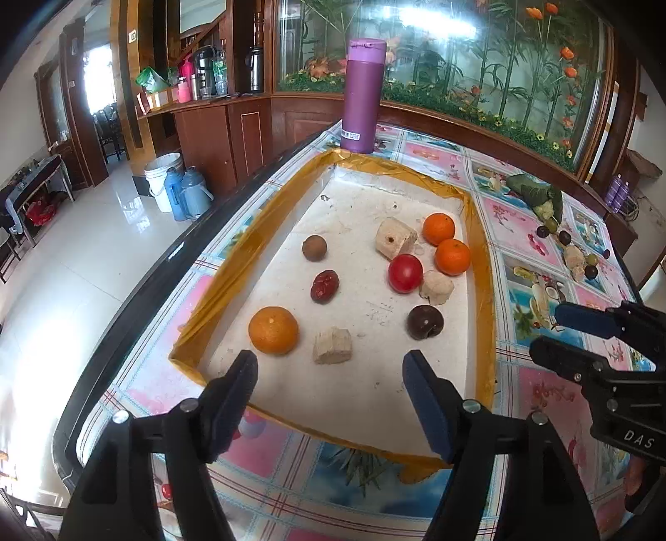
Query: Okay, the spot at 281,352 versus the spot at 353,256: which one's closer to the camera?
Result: the spot at 281,352
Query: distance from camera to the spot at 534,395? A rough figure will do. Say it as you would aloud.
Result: fifteen centimetres
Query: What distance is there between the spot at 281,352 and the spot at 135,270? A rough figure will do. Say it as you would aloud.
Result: one hundred fifty-three centimetres
